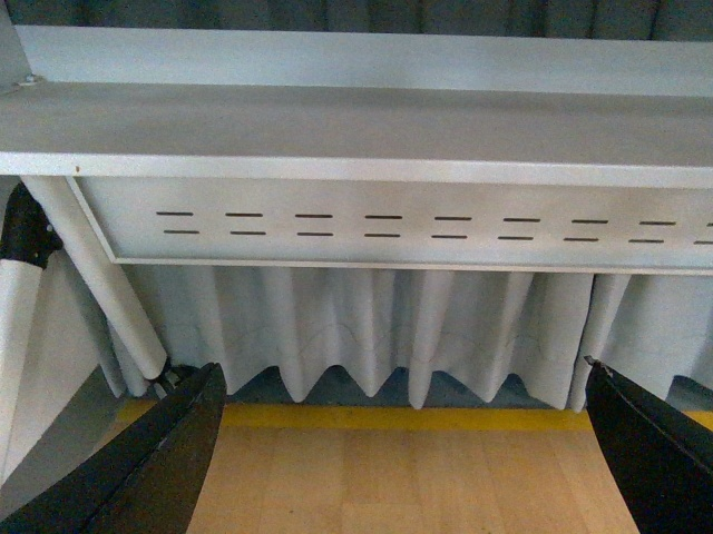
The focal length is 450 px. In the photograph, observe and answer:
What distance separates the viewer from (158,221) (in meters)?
0.49

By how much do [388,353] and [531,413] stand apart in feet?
0.92

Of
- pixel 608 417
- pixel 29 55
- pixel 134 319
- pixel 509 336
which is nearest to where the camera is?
pixel 608 417

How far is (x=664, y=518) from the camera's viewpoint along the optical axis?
0.08m

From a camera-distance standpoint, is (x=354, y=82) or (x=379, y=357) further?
(x=379, y=357)

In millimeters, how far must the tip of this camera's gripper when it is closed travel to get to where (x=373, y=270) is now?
592

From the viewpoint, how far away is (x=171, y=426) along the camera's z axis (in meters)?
0.08

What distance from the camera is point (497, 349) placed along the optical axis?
29.35 inches

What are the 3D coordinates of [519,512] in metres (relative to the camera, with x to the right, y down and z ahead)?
(0.246, 0.361, 0.664)

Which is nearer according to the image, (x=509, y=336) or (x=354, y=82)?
(x=354, y=82)

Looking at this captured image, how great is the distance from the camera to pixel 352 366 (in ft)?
2.63

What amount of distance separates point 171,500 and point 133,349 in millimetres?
657

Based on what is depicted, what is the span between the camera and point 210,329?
725mm

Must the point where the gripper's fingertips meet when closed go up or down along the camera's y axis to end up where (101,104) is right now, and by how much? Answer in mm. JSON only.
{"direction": "up", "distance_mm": 202}

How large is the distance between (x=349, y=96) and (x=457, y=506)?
0.60 metres

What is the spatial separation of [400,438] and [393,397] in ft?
0.32

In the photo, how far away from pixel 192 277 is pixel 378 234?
319mm

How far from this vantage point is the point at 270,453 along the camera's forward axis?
726 mm

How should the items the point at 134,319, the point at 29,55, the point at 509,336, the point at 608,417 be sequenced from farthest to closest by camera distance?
1. the point at 509,336
2. the point at 134,319
3. the point at 29,55
4. the point at 608,417

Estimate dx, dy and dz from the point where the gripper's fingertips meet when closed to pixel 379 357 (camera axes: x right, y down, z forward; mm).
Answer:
(32, 127, 680)

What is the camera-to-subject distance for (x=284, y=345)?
74.9cm

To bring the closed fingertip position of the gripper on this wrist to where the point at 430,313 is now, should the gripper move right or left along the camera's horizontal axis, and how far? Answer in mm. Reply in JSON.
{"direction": "right", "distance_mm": 109}

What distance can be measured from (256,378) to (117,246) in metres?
0.38

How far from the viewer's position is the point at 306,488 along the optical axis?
27.07 inches

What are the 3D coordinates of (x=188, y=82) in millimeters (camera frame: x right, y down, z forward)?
(-198, -226, 523)

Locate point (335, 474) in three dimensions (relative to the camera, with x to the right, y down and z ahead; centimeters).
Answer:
(-3.2, 32.1, 70.6)
